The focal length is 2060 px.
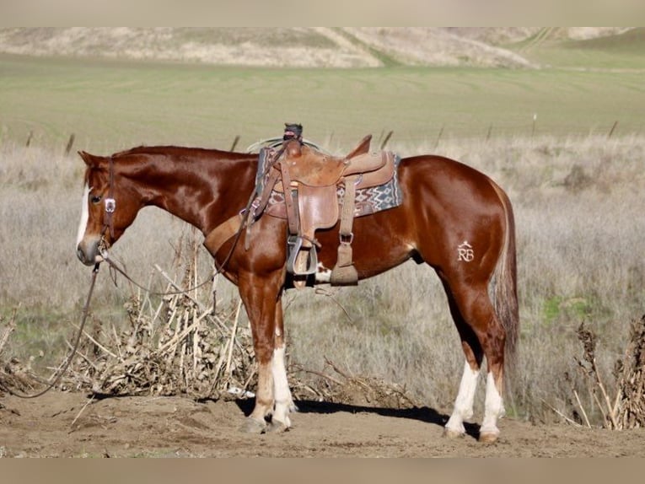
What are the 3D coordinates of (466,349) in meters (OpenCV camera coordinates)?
(1.08, 0.81, 15.51)

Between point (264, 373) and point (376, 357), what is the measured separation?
545cm

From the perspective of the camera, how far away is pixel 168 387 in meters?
17.5

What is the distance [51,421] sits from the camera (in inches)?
637

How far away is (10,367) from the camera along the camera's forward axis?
59.0ft

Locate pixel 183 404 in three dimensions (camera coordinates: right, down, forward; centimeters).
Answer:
(-112, 130, 1658)

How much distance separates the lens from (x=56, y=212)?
110 feet

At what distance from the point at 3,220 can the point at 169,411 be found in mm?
16428

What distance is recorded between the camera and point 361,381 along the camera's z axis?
18.4m

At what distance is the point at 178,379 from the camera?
1756cm

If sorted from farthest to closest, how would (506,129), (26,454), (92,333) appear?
(506,129), (92,333), (26,454)

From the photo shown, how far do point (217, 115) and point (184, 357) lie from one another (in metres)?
61.4

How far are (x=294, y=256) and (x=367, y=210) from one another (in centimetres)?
64

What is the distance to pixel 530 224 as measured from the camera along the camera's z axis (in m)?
32.8

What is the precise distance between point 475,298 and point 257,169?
198 centimetres

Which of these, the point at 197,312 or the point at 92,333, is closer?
the point at 197,312

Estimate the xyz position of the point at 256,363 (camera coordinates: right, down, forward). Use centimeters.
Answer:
(-57, 106, 1789)

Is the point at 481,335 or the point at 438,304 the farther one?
the point at 438,304

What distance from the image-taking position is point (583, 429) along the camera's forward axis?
15954 mm

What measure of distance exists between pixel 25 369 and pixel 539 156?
32.5 meters

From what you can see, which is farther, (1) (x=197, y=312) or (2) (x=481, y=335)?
(1) (x=197, y=312)

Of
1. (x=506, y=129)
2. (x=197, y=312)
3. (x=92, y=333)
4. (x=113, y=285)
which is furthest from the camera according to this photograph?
(x=506, y=129)

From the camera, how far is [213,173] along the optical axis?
52.1ft
